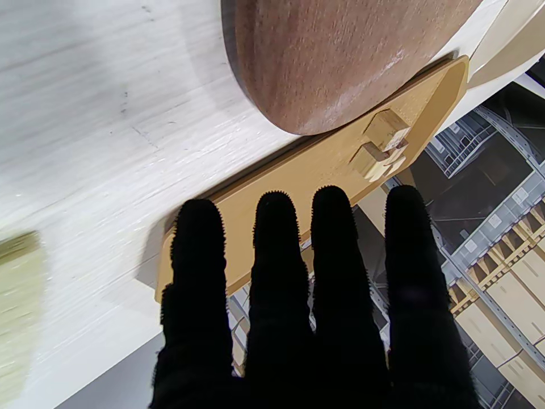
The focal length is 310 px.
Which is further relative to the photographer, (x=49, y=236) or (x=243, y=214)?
(x=243, y=214)

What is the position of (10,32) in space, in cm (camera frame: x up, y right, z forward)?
(4.9, -7.4, 9.1)

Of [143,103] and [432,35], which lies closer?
[143,103]

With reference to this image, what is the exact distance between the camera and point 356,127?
0.279 m

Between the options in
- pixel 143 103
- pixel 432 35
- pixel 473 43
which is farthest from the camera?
pixel 473 43

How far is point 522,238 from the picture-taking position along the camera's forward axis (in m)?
0.505

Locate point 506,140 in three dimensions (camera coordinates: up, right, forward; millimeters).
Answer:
(119, 432, 540)

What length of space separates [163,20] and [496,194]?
61.4cm

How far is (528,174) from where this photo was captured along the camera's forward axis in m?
0.515

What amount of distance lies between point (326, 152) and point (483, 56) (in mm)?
233

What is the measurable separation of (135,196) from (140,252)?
6.1 centimetres

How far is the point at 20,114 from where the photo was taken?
0.359 ft

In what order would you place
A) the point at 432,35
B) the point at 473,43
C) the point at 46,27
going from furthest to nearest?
the point at 473,43 → the point at 432,35 → the point at 46,27

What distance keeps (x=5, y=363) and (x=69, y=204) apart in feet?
0.412

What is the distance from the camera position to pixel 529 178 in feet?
1.681

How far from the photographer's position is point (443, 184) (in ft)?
1.896

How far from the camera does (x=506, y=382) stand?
49.4 cm

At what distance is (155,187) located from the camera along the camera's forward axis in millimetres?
182

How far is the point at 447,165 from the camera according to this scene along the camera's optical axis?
1.901 ft

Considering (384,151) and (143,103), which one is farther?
(384,151)

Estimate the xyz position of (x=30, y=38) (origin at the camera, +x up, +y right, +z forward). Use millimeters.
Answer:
(49, -71, 95)

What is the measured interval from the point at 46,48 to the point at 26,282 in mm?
118

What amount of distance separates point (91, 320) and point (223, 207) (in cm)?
13.7
